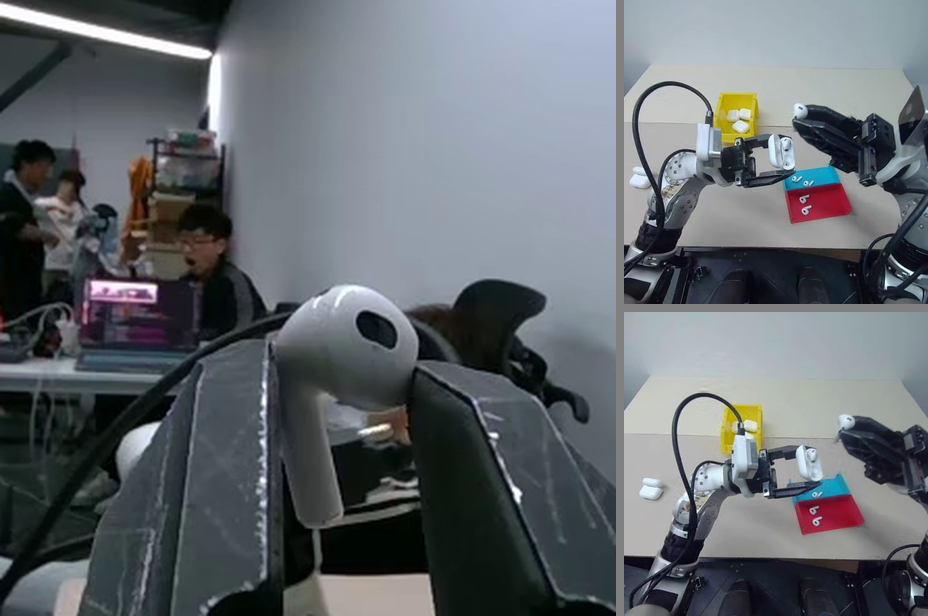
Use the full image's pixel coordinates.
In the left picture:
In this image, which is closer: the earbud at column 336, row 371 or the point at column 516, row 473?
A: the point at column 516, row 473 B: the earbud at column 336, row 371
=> A: the point at column 516, row 473
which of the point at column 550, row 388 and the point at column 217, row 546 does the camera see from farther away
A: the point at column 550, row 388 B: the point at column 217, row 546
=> A: the point at column 550, row 388
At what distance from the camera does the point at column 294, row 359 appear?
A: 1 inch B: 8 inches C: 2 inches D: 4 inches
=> D: 4 inches
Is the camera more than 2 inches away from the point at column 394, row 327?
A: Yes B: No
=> A: Yes
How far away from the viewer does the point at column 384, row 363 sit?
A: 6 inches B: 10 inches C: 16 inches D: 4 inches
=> D: 4 inches
